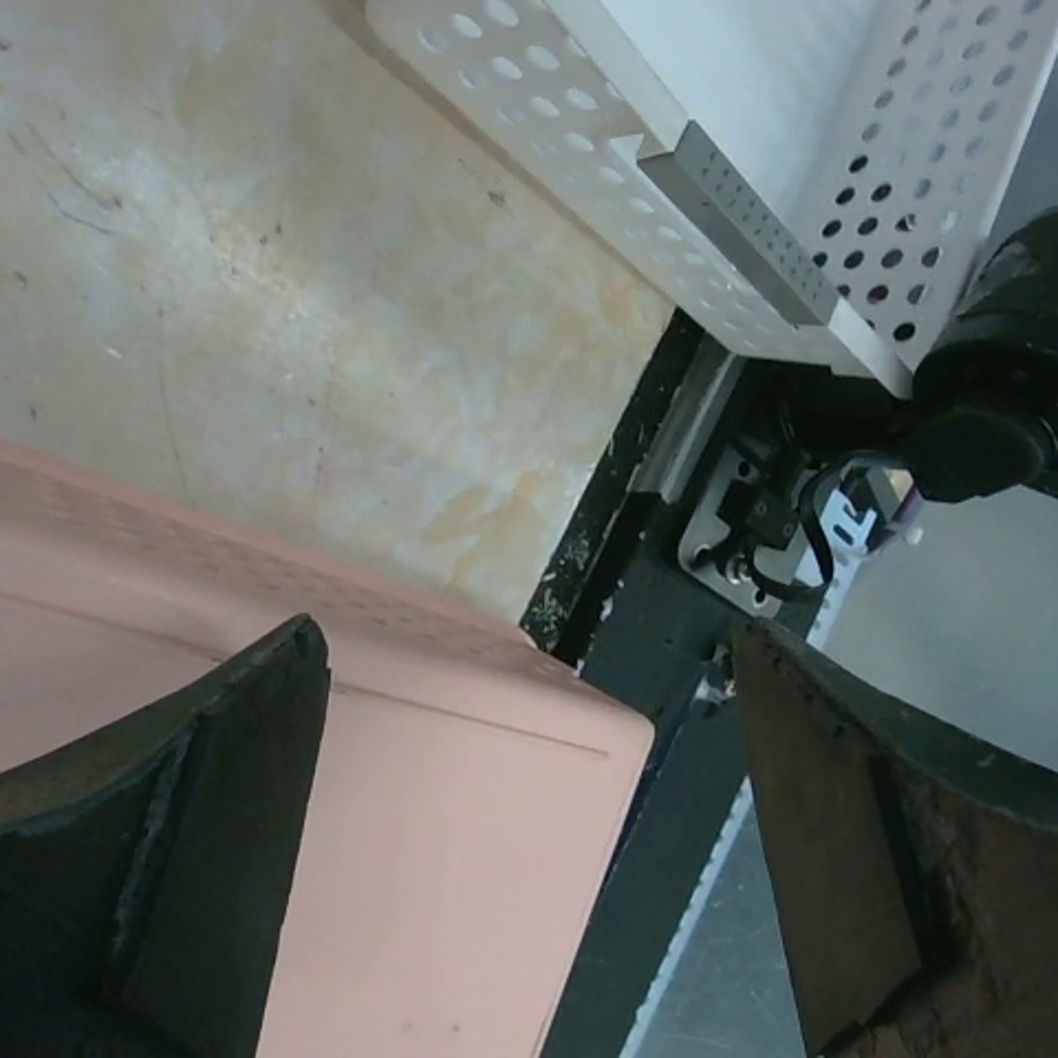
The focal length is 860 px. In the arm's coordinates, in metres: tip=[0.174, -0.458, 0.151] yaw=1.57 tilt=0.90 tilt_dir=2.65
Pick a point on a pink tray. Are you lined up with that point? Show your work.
Pink tray: pixel (9, 596)
Going straight down, the gripper lands at: (310, 552)
Error right in the image ~ -0.078 m
Error up in the image ~ 0.007 m, after correcting for the viewing angle (in raw pixels, the point is below the landing spot)
Image right, in the arm's axes = (cos(yaw), sin(yaw)) = (cos(1.57), sin(1.57)) = (0.001, 1.000)
Image up, in the arm's axes = (-sin(yaw), cos(yaw)) = (-1.000, 0.001)
Move = error right * image right + error up * image up = -0.078 * (0.001, 1.000) + 0.007 * (-1.000, 0.001) = (-0.007, -0.078) m
Target = tip + move = (0.174, -0.458) + (-0.007, -0.078) = (0.167, -0.536) m
Length of the move = sqrt((-0.007)**2 + (-0.078)**2) = 0.078 m
Lined up (within 0.02 m)? 0.078 >= 0.02, so no
